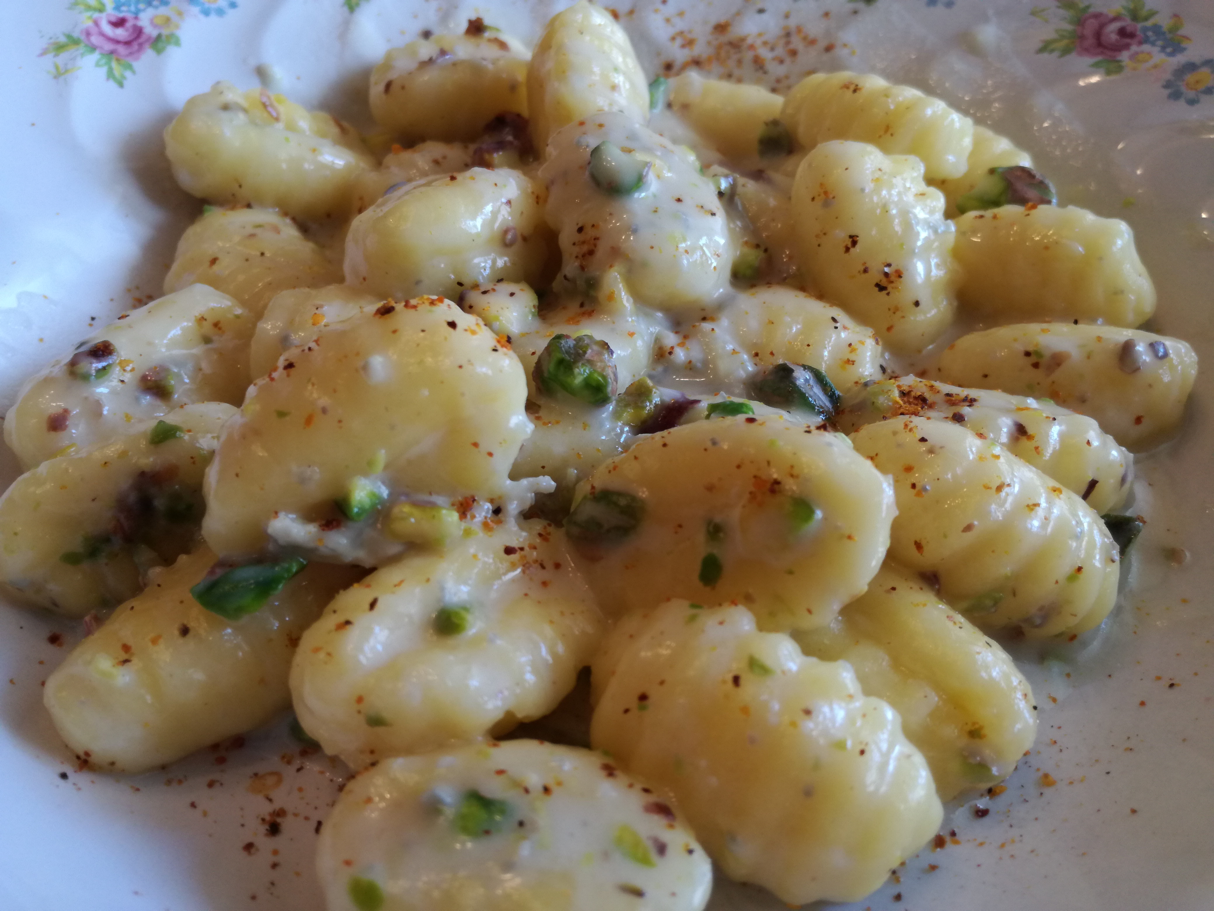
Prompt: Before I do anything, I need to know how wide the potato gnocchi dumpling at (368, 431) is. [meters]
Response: Around 0.021 m

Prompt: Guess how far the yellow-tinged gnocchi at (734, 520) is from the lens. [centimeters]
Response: Around 13.4 cm

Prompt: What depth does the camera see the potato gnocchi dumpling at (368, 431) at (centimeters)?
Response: Around 13.1 cm

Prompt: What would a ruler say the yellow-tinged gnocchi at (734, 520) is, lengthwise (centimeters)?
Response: Around 3.0 cm

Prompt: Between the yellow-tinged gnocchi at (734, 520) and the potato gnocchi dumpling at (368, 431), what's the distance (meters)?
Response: Around 0.034 m

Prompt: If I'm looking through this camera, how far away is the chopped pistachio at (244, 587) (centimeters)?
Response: Around 13.4 cm

